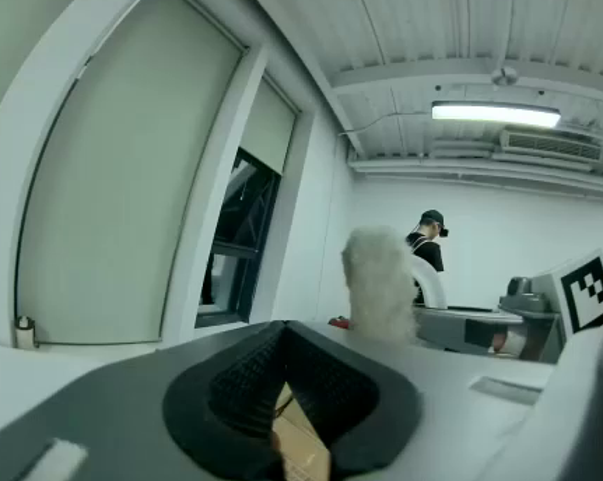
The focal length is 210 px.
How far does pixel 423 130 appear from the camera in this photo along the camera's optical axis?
226.4cm

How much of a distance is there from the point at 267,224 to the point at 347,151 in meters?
1.697

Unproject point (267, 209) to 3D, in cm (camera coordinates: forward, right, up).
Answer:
(193.8, -31.4, 29.4)

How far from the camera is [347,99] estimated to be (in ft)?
6.763

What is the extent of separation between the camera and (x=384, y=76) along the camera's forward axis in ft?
4.904

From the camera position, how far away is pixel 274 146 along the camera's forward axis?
180.7cm

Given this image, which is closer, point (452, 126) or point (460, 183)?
point (452, 126)

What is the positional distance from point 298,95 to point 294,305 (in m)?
2.089

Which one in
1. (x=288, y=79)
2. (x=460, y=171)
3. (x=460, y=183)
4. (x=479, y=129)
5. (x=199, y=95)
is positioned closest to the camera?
(x=199, y=95)

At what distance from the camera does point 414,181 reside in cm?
283.8

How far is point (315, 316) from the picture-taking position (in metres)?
2.595

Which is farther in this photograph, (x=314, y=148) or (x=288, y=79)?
(x=314, y=148)

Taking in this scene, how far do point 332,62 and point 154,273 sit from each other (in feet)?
7.474

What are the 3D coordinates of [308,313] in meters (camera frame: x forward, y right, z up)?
(2.411, 0.084, -0.858)

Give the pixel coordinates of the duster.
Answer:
(379, 280)

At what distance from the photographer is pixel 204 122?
44.66 inches

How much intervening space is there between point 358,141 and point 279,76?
1413 mm

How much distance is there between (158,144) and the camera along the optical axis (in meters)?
0.925
